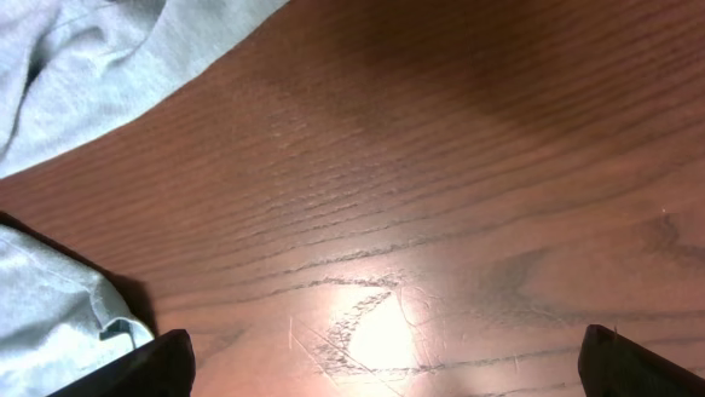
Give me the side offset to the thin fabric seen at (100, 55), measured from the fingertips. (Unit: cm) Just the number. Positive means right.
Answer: -13.5
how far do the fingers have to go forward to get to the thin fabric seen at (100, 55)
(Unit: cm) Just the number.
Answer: 12.6
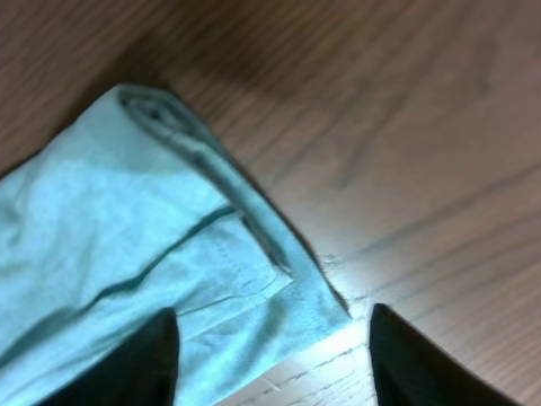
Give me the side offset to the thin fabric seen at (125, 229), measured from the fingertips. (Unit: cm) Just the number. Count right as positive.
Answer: -7.0
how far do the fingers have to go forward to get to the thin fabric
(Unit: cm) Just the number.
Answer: 8.0
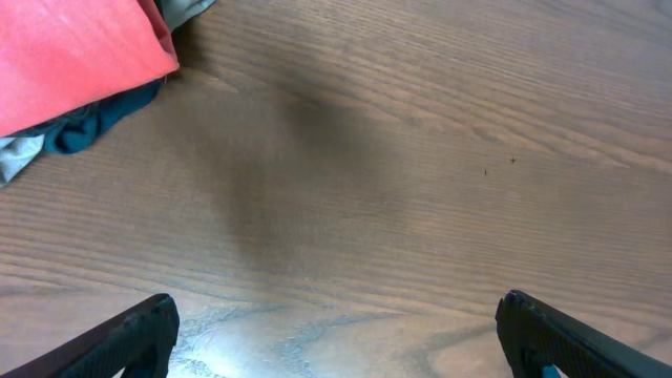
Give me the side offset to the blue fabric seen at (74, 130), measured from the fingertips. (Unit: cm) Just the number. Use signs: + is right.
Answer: -19.5
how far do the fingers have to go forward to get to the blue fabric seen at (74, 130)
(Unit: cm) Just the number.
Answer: 17.2
